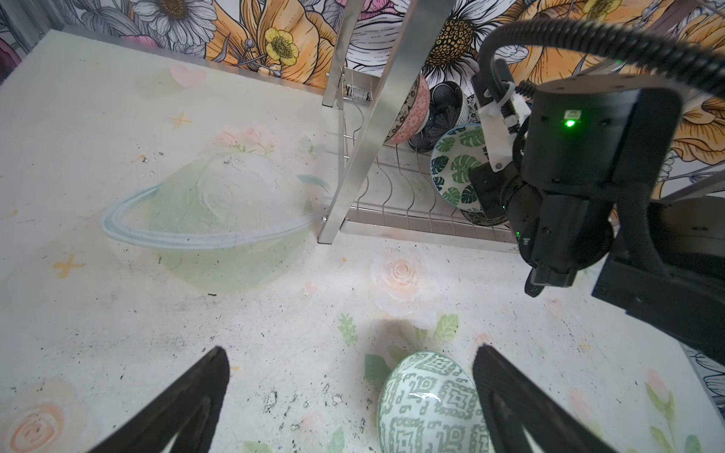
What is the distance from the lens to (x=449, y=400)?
0.288 meters

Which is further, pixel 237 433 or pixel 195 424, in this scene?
pixel 237 433

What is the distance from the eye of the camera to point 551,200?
0.175 metres

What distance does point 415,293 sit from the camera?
1.190 feet

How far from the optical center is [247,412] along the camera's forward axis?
252 mm

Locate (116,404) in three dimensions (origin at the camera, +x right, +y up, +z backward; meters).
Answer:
(-0.213, -0.157, -0.228)

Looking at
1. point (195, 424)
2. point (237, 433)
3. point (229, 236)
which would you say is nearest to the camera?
point (195, 424)

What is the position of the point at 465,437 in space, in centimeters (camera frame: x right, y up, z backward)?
(11.7, -21.4, -26.5)

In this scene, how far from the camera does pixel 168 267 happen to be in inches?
11.35

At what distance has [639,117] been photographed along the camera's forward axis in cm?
13.3

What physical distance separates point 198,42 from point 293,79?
0.552ft

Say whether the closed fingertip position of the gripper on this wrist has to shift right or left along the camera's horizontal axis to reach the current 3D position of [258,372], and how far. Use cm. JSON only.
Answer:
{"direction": "left", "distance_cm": 9.9}

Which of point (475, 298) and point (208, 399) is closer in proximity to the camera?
point (208, 399)

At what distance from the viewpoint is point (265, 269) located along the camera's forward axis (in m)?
0.318

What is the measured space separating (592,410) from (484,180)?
14.31 inches

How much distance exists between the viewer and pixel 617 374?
0.404 m

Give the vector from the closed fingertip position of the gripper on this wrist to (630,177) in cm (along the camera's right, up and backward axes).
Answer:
(15.8, 7.2, -5.0)

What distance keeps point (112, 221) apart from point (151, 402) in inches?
12.68

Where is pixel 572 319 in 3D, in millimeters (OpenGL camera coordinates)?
(369, -160, -427)

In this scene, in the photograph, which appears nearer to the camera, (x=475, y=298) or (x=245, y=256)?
(x=245, y=256)

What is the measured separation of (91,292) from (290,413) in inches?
9.16

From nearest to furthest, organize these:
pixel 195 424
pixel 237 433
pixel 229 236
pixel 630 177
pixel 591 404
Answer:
pixel 195 424
pixel 630 177
pixel 237 433
pixel 229 236
pixel 591 404

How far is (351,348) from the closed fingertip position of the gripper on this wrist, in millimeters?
232

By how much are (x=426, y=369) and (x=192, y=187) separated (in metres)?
0.362

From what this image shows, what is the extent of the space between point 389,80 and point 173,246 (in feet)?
0.966

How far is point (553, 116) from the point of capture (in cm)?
15.3

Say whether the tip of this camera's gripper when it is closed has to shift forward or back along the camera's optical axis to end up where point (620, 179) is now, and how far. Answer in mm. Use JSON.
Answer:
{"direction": "forward", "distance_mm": 54}
